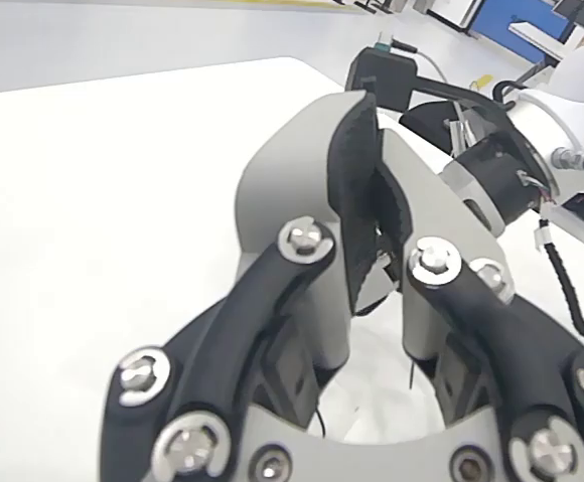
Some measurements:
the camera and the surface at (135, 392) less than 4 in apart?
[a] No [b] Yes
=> b
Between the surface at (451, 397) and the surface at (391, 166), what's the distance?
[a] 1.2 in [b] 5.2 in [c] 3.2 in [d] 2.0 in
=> d
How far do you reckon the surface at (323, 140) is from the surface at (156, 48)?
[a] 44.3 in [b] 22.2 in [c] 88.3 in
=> c
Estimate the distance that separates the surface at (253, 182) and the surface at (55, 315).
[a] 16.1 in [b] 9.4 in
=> b
